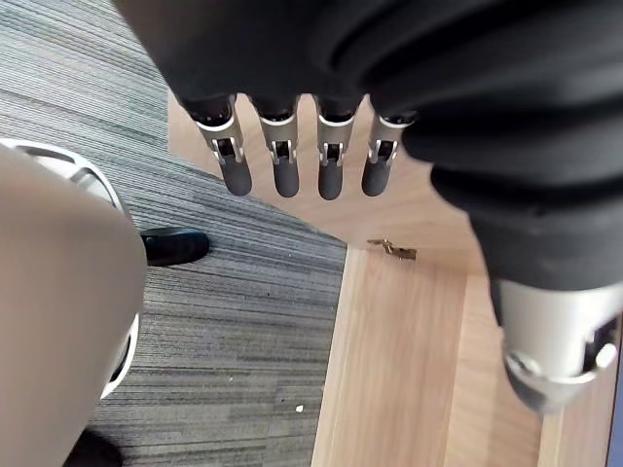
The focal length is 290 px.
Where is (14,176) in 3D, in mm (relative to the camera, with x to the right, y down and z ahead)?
(-120, -26, 115)

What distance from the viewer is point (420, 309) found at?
744 mm

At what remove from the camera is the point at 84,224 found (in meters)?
0.151

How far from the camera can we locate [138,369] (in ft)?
1.750

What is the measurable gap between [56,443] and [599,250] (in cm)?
21.8

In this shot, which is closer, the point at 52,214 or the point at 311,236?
the point at 52,214

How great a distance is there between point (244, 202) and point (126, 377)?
1.264 ft

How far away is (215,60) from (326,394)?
2.422 ft

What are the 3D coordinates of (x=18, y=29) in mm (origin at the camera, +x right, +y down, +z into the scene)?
(-488, -343, 463)

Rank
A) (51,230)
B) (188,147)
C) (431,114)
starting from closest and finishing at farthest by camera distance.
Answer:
(431,114) → (51,230) → (188,147)

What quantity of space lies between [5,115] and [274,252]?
0.493 m

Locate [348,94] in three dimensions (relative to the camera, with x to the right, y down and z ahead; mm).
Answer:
(6, -31, 63)

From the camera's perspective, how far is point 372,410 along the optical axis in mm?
679

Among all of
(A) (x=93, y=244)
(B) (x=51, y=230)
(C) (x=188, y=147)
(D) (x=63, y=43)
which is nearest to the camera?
(B) (x=51, y=230)

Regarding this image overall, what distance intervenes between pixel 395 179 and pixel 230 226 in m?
0.403

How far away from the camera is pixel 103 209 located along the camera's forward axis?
0.173m

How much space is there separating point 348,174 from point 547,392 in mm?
290

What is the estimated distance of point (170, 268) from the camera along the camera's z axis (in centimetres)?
56.0

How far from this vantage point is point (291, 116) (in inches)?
4.64

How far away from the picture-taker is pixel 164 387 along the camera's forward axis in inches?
21.69

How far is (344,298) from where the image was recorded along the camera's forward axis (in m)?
0.704

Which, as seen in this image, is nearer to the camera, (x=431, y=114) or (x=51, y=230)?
(x=431, y=114)

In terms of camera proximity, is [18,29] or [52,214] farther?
[18,29]
